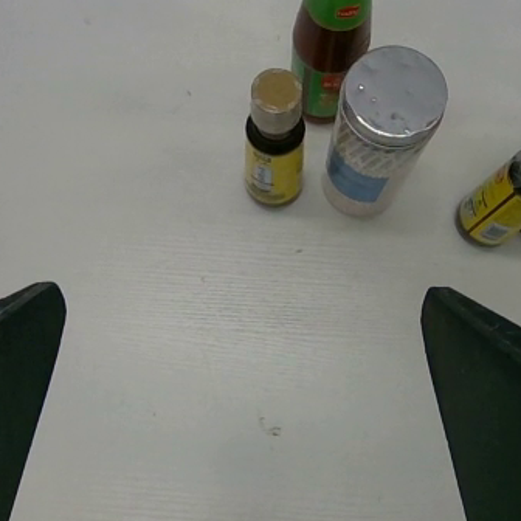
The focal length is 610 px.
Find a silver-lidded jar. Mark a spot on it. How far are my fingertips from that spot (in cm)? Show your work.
Where the fingertips would meet: at (243, 295), depth ≈ 14.9 cm
Silver-lidded jar: at (383, 132), depth ≈ 32.0 cm
Ahead = object depth - fingertip depth = 32.0 - 14.9 = 17.1 cm
Right of the fingertips ≈ 6.8 cm
Down from the fingertips ≈ -6.7 cm
Straight-line distance = √(ahead² + right² + down²) = √(17.1² + 6.8² + (-6.7)²) = 19.6 cm
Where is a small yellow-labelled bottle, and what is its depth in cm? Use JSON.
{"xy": [275, 140], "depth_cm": 35.7}
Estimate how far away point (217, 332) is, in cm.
43.8
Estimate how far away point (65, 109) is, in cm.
48.7
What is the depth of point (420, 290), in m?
0.45
